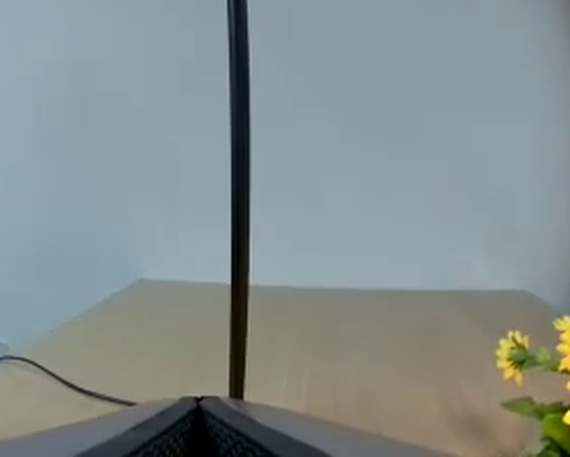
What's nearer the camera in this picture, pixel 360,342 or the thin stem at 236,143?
thin stem at 236,143
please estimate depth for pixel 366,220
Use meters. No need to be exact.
0.69
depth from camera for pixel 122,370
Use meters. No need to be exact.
0.35
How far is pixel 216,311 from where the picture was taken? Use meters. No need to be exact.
0.57
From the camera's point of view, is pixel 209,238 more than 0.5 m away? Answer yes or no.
yes
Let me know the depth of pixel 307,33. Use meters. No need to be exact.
0.64
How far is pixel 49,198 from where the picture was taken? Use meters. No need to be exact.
0.75
